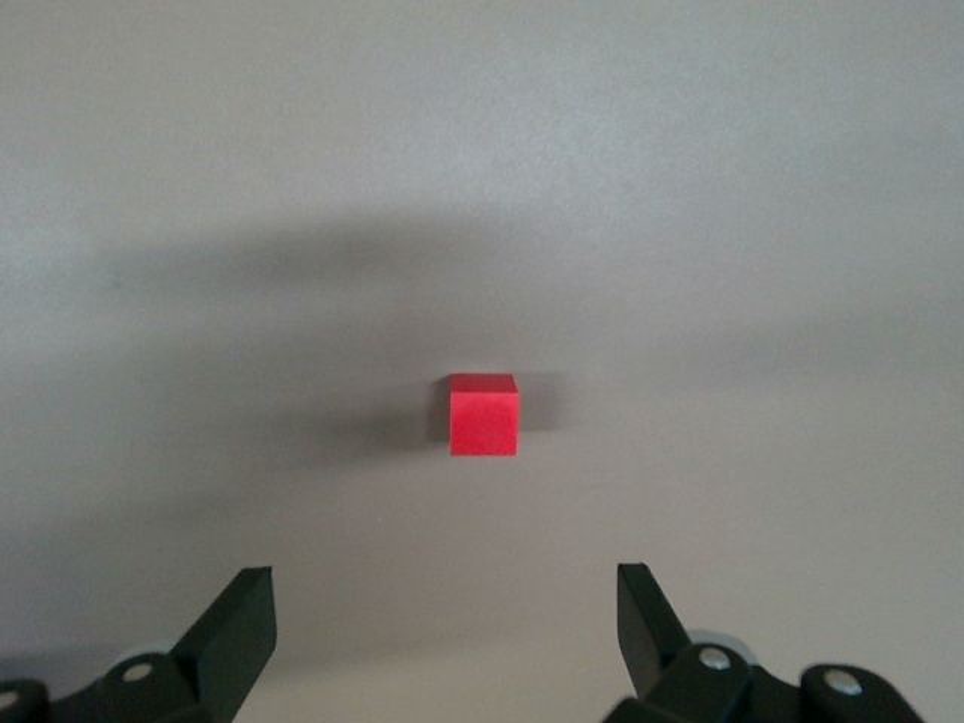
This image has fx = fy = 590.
Q: how much do we translate the arm in the plane at right angles to the fingers to target the red cube
Give it in mm. Reply in plain English.
A: 12mm right and 26mm up to line up with the red cube.
Q: tcp to the red cube along the approach axis, how far
Give it in mm. Reply in plain English.
A: Approximately 138mm.
